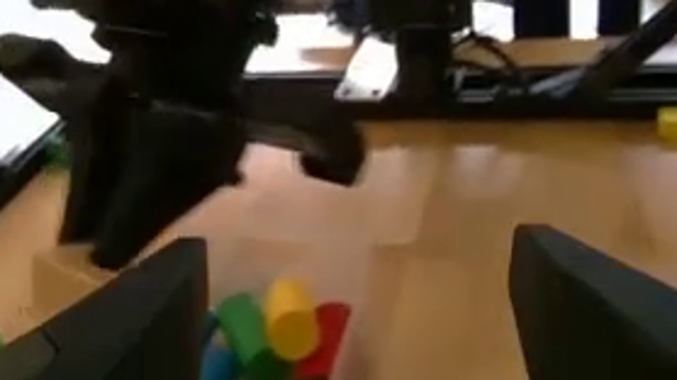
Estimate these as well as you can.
Q1. If I'm looking through this camera, how far away is the spot at (174,364)?
(a) 8.4 cm (b) 13.7 cm
A1. (a) 8.4 cm

Q2. Tell me the distance from the camera to the spot at (154,57).
(a) 15.9 cm (b) 7.9 cm (c) 31.8 cm
A2. (c) 31.8 cm

Q3. How much farther than the spot at (276,115) is the spot at (648,140) from the camera?
(a) 163.1 cm (b) 60.0 cm (c) 36.4 cm (d) 98.9 cm
A3. (c) 36.4 cm

Q4. dist the spot at (154,57) to the spot at (444,313)?
(a) 54.4 cm (b) 103.1 cm (c) 15.2 cm (d) 28.7 cm
A4. (d) 28.7 cm

Q5. The spot at (183,98) to the spot at (276,115), how far?
(a) 4.1 cm (b) 1.7 cm (c) 2.6 cm
A5. (a) 4.1 cm

Q6. From this vantage point, how far off is the spot at (444,313)?
(a) 34.6 cm (b) 52.8 cm (c) 22.7 cm (d) 80.5 cm
A6. (b) 52.8 cm

Q7. Is the spot at (566,305) less than 20 cm from the camera?
(a) No (b) Yes
A7. (b) Yes

Q8. Depth estimate for the spot at (183,98), please.
(a) 32.2 cm (b) 17.1 cm (c) 60.4 cm (d) 9.1 cm
A8. (a) 32.2 cm

